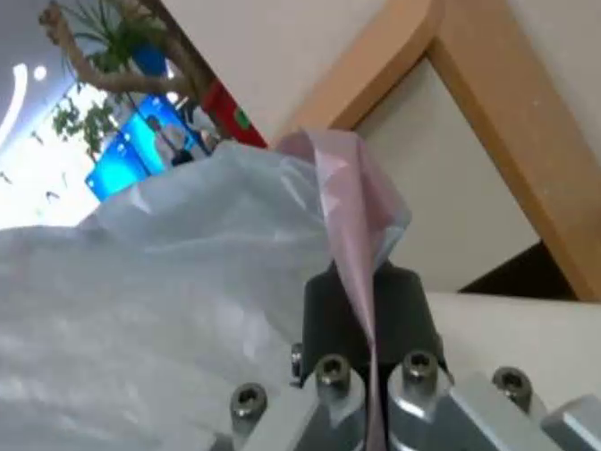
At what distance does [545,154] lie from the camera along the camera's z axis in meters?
0.42

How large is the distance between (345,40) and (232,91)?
230 mm

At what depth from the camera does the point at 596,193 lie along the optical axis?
0.54 meters

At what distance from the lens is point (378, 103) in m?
0.35

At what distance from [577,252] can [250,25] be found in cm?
56.0

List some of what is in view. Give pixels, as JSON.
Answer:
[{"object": "reddish-pink rim band", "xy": [360, 191]}]

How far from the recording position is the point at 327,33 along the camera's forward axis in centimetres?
69.7

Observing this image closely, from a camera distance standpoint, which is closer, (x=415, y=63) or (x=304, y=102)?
(x=415, y=63)

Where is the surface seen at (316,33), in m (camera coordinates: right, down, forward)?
(0.025, -0.234, 0.703)

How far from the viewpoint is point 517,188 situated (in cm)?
35.3

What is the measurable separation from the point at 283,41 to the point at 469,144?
0.45m

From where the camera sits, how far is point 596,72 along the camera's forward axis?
597 millimetres

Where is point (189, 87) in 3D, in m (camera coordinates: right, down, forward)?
(-0.326, -0.306, 1.294)

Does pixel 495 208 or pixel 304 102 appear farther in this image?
pixel 304 102

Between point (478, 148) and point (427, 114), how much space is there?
47 mm

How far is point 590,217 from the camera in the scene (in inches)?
18.22

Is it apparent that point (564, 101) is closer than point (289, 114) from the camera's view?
Yes

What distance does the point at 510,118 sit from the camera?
1.241ft
